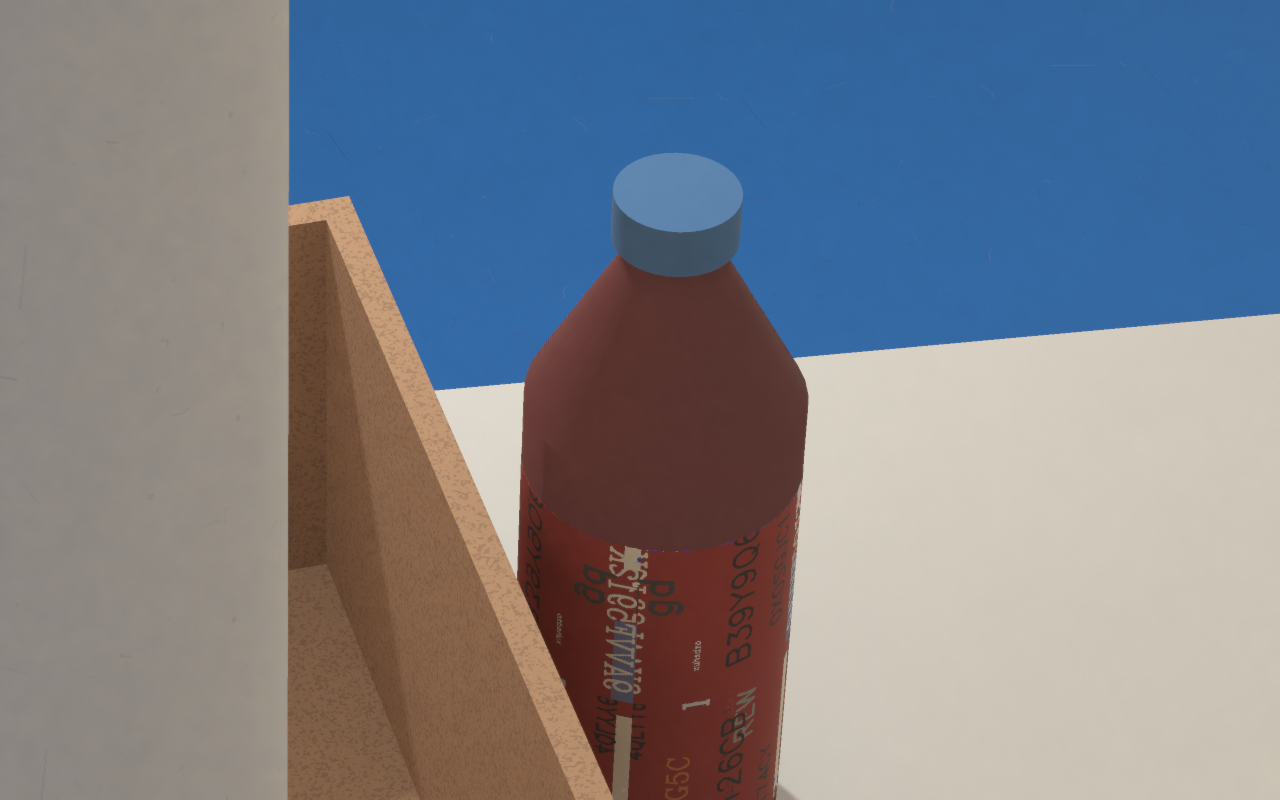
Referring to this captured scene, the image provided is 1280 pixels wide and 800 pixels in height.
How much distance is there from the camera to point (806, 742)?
1.268m

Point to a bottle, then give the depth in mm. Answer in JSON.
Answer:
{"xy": [667, 497], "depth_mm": 1133}

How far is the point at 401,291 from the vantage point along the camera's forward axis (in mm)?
2420

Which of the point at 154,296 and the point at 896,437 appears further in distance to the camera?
the point at 896,437

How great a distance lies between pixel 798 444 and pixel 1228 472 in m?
0.243

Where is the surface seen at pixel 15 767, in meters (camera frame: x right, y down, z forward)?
(-0.076, 0.045, 0.590)

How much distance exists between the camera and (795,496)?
1.162 metres

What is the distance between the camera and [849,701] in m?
1.281

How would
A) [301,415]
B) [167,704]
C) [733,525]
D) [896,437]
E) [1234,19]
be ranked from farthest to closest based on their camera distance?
[1234,19] → [896,437] → [301,415] → [733,525] → [167,704]

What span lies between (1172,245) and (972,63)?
0.178 metres

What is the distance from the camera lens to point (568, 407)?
113.8 centimetres

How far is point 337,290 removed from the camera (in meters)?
1.235

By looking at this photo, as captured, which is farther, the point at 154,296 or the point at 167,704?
the point at 167,704

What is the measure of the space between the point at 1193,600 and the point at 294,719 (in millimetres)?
247

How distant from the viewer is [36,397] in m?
0.555

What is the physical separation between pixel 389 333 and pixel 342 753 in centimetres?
12.1

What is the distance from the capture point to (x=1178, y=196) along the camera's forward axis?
2.506m

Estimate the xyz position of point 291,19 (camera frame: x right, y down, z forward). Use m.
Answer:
(-0.186, -0.203, 2.594)
